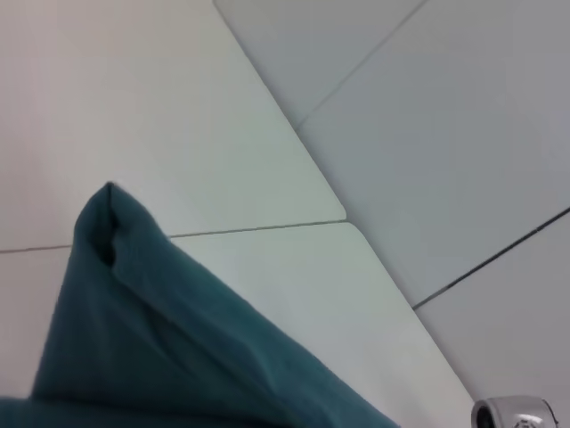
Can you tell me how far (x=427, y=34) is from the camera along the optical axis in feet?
2.693

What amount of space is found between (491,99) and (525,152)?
8.8cm

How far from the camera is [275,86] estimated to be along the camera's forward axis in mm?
1006

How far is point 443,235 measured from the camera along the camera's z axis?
2.691 feet

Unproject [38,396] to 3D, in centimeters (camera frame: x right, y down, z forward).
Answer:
(-16.8, 12.6, 38.3)

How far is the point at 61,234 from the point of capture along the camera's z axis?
480 millimetres

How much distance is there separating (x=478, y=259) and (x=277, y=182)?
0.313m

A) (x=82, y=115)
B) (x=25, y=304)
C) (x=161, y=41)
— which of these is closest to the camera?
(x=25, y=304)

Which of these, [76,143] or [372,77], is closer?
[76,143]

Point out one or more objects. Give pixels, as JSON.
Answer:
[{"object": "shirt", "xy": [161, 331]}]

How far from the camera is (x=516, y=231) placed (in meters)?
0.757

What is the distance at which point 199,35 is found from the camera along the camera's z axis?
951 millimetres

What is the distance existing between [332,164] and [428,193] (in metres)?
0.181

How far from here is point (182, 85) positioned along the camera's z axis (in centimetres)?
79.9

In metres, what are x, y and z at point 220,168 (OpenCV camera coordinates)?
(-0.079, -0.064, 0.727)

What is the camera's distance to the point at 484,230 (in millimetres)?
783

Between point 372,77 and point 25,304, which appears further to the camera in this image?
point 372,77

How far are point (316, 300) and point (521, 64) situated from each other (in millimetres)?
424
